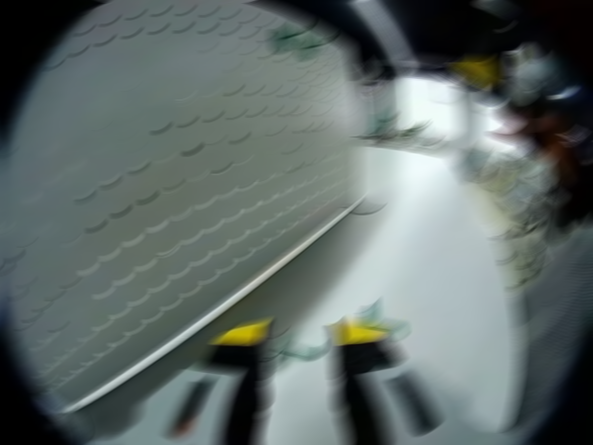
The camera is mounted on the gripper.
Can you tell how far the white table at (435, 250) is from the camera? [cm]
It's about 26.7 centimeters away.
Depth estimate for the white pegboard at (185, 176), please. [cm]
Approximately 14.3 centimeters.
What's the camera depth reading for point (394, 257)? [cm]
It's 27.1 centimeters away.
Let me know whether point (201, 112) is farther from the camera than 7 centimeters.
yep
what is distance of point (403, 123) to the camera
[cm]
416.0 centimeters, roughly.
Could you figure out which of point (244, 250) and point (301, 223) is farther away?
Point (301, 223).
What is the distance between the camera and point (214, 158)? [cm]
About 15.9 centimeters from the camera.
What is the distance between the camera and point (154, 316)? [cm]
About 14.0 centimeters from the camera.
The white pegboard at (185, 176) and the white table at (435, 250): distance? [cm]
Just about 35.7 centimeters.
